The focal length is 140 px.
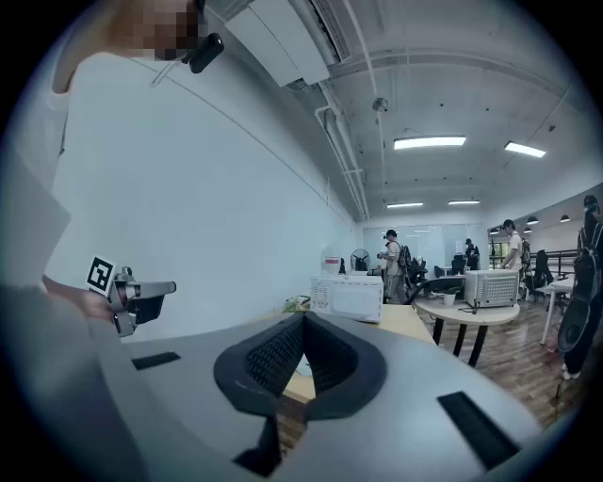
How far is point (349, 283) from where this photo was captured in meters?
0.813

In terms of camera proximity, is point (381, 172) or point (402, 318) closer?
point (402, 318)

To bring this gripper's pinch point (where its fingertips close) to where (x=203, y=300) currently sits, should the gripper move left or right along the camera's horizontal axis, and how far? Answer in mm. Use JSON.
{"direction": "left", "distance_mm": 557}

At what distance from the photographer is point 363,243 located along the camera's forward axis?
5.395 metres

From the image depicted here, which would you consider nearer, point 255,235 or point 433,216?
point 255,235

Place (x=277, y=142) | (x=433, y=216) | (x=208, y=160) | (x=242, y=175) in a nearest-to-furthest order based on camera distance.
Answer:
1. (x=208, y=160)
2. (x=242, y=175)
3. (x=277, y=142)
4. (x=433, y=216)

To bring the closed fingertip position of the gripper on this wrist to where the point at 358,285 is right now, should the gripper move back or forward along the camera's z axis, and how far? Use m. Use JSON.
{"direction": "forward", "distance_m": 0.680}

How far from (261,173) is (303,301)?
1.181m

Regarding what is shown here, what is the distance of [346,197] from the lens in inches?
173.06

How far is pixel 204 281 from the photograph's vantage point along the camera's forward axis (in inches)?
27.65

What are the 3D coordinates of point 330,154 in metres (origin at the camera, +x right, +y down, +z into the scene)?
(0.601, -1.942, 2.875)

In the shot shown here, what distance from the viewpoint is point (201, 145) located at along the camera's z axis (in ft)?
2.160

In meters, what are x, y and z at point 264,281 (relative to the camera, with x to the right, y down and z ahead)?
(-0.324, 0.337, 1.137)

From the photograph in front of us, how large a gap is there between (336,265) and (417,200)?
16.433 ft

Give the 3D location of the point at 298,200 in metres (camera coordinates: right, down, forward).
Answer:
(-0.063, -0.493, 1.693)

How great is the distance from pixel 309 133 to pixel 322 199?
118.8 centimetres

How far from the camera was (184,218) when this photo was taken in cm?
61.5

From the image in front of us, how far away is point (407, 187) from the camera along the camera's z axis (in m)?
4.176

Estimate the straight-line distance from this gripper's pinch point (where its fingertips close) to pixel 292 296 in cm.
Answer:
150.3

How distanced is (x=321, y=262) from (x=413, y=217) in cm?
479.0

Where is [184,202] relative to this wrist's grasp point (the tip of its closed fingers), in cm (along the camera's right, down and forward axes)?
(-62.3, -25.7, 50.4)

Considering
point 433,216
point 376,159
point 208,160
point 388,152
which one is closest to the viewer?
point 208,160

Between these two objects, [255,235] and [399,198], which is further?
[399,198]

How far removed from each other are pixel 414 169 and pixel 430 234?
8.396ft

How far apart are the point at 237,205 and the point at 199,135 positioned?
1.743 ft

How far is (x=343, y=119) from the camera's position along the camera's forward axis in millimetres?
1616

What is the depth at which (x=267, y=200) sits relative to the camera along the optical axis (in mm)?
1204
